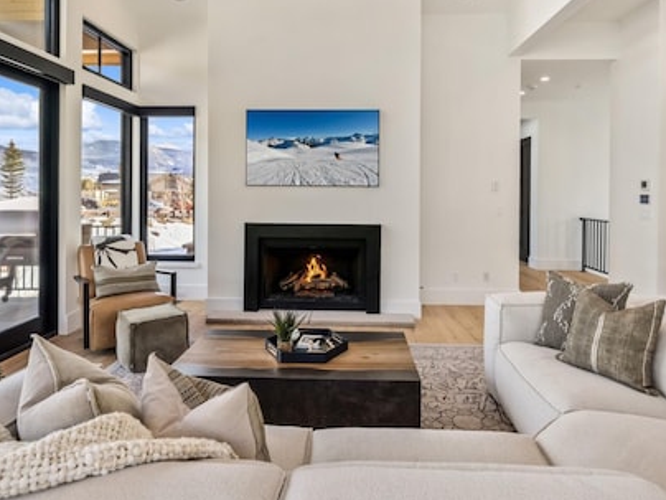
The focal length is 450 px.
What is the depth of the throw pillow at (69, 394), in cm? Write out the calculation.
Edge pixels: (17, 400), (139, 400)
Physical size ~ 31.6 cm
Size in the image = 139 - 17 = 122 px
Distance from the camera = focal length * physical size / size in the image = 450 * 31.6 / 122 = 116.6 cm
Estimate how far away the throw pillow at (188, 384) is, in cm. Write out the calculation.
Edge pixels: (149, 355), (230, 389)
Physical size ~ 27.1 cm
Size in the image = sqrt((230 - 149)**2 + (389 - 355)**2) = 88 px
Distance from the camera = focal length * physical size / size in the image = 450 * 27.1 / 88 = 138.6 cm
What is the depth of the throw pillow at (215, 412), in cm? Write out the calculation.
Edge pixels: (139, 393), (265, 430)
Physical size ~ 32.3 cm
Size in the image = sqrt((265 - 139)**2 + (430 - 393)**2) = 131 px
Distance from the camera = focal length * physical size / size in the image = 450 * 32.3 / 131 = 111.0 cm
